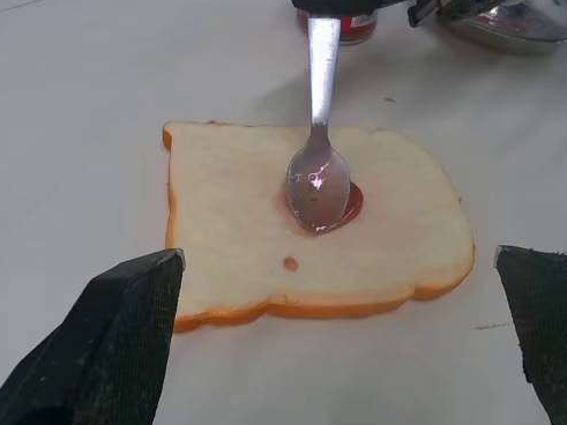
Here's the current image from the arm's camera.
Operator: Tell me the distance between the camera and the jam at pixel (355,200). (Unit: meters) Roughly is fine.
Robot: roughly 0.21 m
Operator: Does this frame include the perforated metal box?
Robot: no
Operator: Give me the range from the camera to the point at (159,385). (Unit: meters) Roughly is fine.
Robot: roughly 0.09 m
